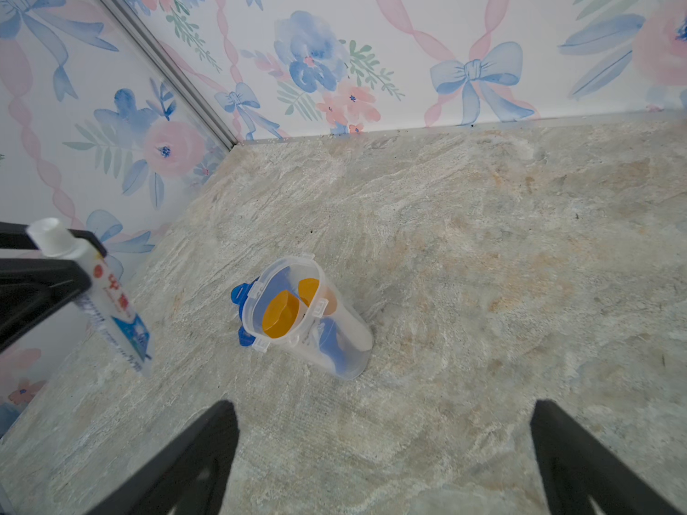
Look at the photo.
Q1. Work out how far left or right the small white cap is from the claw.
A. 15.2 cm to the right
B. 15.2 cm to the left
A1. B.

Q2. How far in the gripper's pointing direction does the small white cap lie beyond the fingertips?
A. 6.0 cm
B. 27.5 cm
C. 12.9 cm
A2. A.

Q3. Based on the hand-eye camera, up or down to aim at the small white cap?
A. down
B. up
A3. B.

